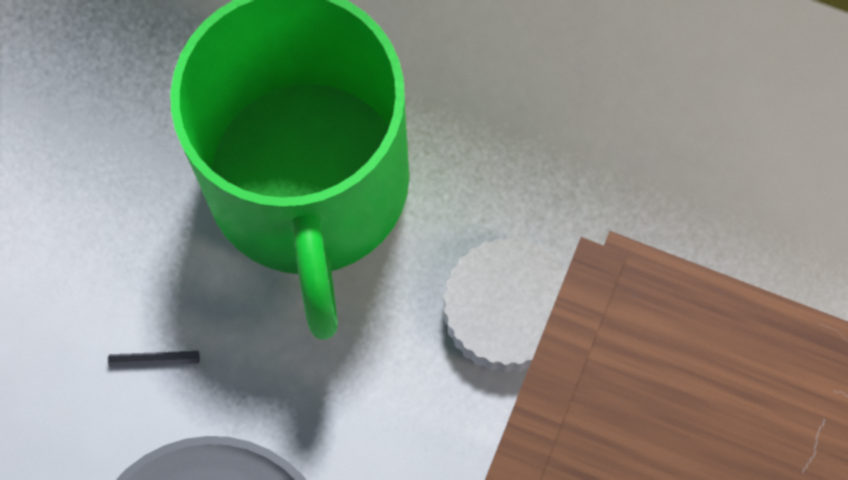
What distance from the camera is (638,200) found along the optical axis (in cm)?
66.5

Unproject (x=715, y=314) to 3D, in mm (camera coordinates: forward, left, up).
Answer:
(339, -58, -15)

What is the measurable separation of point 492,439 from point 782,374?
312 mm

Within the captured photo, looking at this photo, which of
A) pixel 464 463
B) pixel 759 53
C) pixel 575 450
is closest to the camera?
pixel 575 450

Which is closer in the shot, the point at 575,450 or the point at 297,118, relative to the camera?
the point at 575,450

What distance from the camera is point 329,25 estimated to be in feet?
2.015

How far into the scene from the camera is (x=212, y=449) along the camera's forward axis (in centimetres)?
61.4

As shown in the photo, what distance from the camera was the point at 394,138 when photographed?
579mm

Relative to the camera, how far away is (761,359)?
1.102 feet

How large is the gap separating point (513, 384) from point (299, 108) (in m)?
0.138

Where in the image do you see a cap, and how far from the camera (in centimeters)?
(501, 302), 63.8 centimeters

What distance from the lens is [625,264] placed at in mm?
342

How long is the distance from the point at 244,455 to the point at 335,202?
10.3cm

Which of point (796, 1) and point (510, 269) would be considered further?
point (796, 1)

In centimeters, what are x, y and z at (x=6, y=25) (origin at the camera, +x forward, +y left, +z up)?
(68.9, 16.9, 8.7)

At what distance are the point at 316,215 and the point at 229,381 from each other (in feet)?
0.312

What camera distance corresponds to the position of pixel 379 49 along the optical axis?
1.959ft

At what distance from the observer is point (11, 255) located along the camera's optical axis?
0.662 meters
